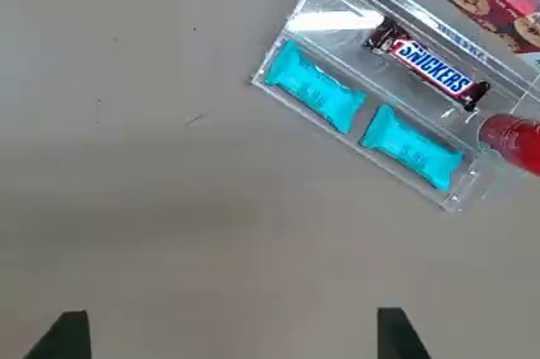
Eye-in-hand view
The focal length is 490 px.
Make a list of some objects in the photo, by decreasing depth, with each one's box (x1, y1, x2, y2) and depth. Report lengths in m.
1. turquoise wrapped snack: [360, 104, 462, 192]; 0.608 m
2. turquoise wrapped snack: [265, 41, 366, 134]; 0.600 m
3. Snickers candy bar: [366, 18, 490, 112]; 0.543 m

